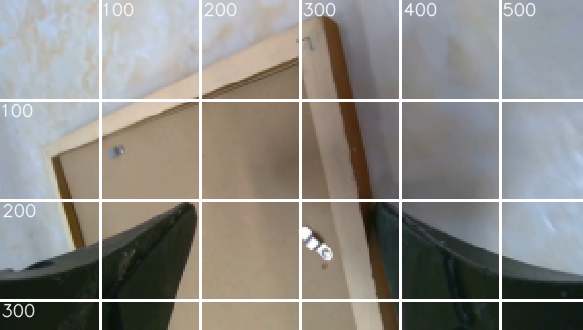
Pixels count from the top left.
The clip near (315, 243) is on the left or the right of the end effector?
right
